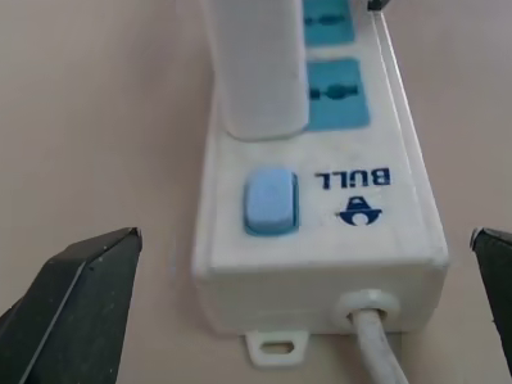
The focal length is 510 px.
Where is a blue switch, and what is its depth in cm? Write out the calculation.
Pixel: (271, 193)
Opposite edges: (244, 201), (297, 201)
Apparent size = 297 − 244 = 53 px
Real size ≈ 1.2 cm
Depth = focal length × real size ÷ apparent size = 510 × 1.2 ÷ 53 = 11.5 cm
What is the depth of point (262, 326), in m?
0.12
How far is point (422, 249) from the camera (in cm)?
10.6
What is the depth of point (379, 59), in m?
0.15
